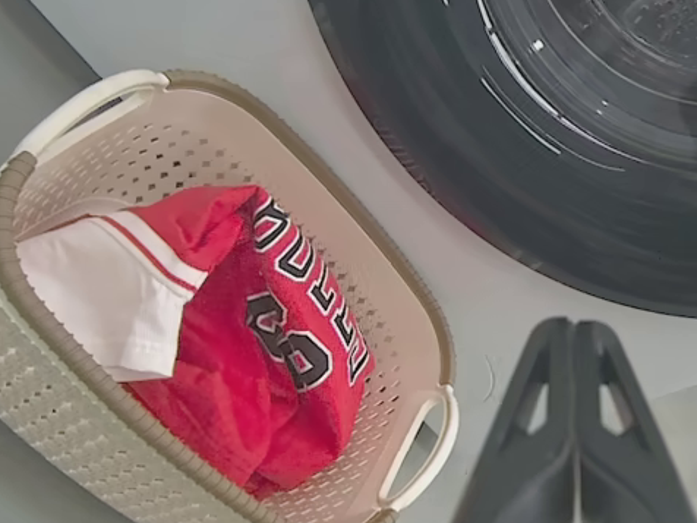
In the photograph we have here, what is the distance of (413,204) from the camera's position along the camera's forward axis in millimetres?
501

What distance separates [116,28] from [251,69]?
0.098m

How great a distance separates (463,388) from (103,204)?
0.286m

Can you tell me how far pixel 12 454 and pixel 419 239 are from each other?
0.850 feet

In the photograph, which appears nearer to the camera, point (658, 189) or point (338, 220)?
point (658, 189)

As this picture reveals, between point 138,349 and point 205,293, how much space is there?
65 millimetres

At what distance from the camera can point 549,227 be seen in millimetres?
416

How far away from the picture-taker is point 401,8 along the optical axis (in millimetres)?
394

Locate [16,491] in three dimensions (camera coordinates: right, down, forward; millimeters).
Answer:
(-170, 122, 456)

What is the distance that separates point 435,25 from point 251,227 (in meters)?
0.155

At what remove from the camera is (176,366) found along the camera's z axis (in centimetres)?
44.5

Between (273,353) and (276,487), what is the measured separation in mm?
84

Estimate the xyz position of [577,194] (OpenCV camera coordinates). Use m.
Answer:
(0.131, -0.037, 0.405)

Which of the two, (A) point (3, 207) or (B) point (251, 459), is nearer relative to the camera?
(A) point (3, 207)

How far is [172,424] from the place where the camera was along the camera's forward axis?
1.451 ft

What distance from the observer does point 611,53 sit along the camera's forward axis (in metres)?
0.408

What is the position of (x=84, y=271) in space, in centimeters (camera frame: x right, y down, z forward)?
(-13.3, 0.5, 43.6)

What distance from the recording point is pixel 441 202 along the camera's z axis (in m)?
0.446

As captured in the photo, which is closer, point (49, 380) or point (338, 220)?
point (49, 380)

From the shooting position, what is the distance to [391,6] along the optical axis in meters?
0.395

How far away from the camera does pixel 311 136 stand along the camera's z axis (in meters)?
0.506
